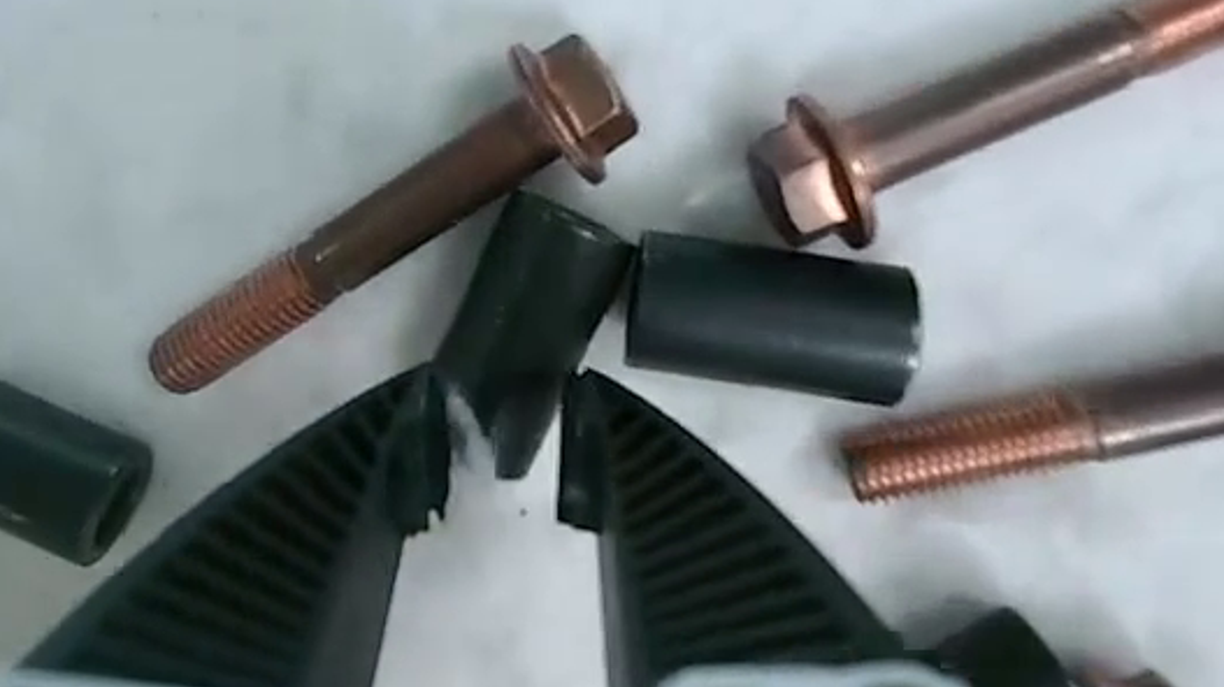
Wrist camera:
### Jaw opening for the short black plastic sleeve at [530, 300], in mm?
16 mm or so.

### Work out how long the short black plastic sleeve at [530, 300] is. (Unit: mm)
Best guess, 29 mm.

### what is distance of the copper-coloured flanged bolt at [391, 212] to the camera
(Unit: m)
It's about 0.130 m away.

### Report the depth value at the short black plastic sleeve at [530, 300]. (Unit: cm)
Close to 12.6 cm.

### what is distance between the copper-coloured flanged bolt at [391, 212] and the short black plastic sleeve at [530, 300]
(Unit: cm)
2.1 cm

